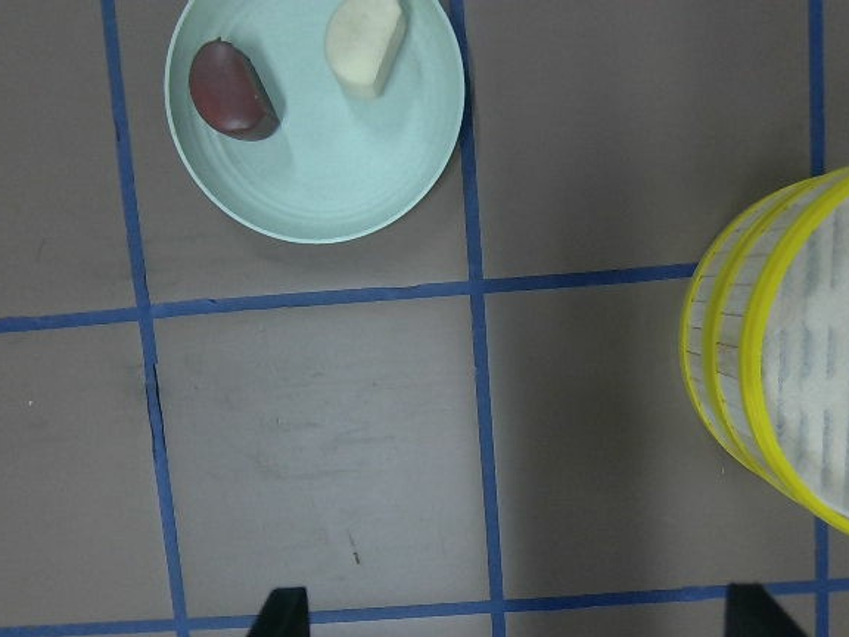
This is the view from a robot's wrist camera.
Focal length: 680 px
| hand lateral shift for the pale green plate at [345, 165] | Left: 9 centimeters. |
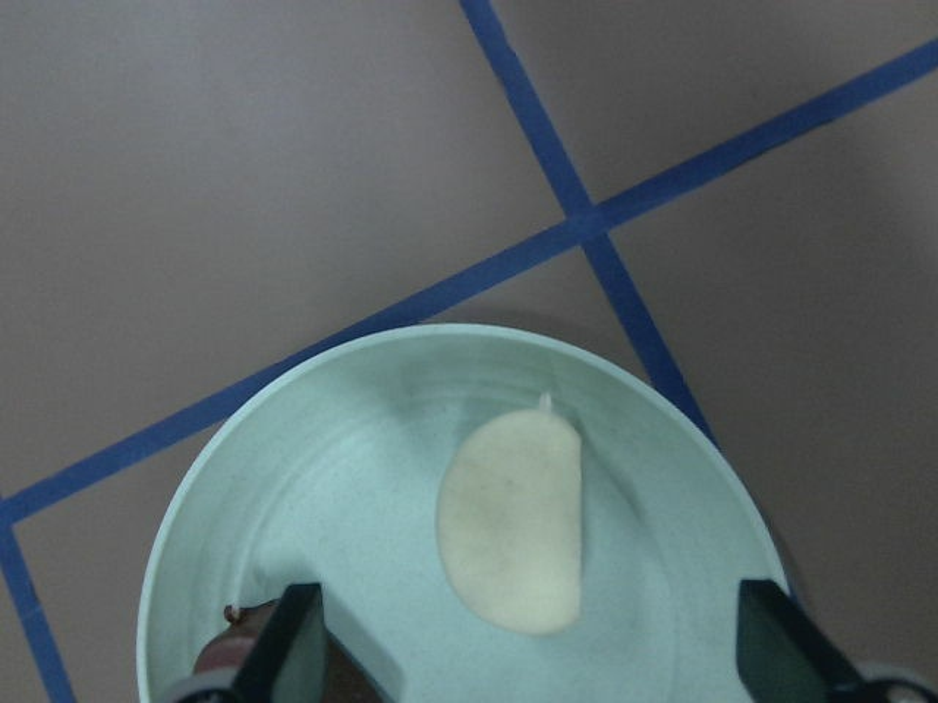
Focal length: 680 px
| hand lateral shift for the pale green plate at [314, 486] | Left: 7 centimeters. |
